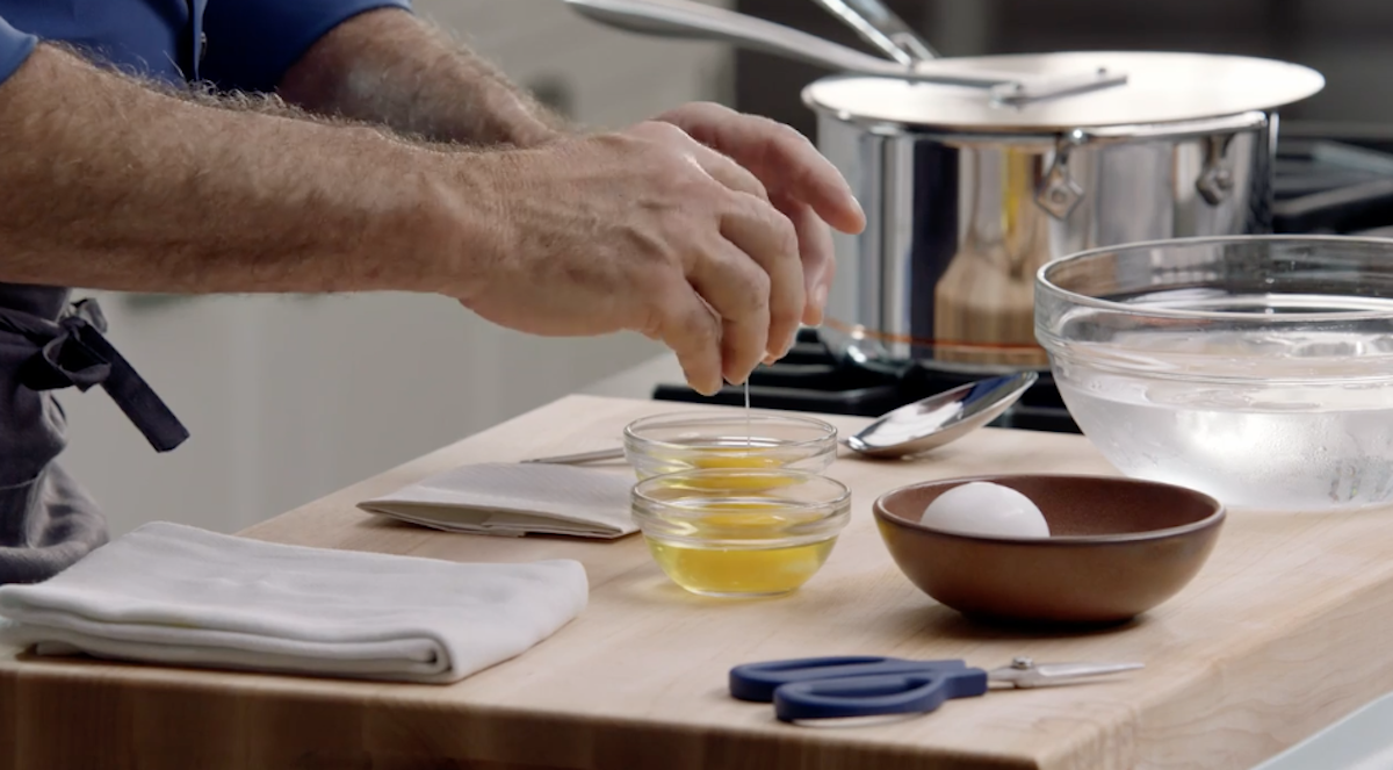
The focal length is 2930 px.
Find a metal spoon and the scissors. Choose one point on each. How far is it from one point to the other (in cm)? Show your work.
Metal spoon: at (903, 422), depth ≈ 141.5 cm
Scissors: at (889, 684), depth ≈ 104.8 cm
Difference across the image ≈ 9.4 cm
Depth difference = 141.5 − 104.8 = 36.7 cm
Total distance = √(difference across the image² + depth difference²) = √(9.4² + 36.7²) = 37.9 cm
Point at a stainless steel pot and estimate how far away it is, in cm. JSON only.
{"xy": [1017, 221], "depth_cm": 159.2}
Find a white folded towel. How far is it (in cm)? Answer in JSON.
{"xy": [517, 499], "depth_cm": 129.0}
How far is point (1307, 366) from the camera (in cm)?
126.3
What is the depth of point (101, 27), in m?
1.389
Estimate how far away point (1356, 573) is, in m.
1.198
